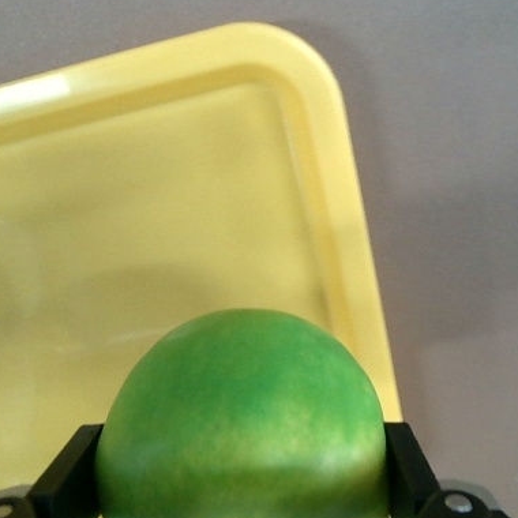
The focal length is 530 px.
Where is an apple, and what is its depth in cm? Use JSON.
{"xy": [241, 455], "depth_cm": 11.5}
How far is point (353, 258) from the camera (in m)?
0.224
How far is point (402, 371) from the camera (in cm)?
28.3
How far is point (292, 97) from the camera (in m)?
0.211
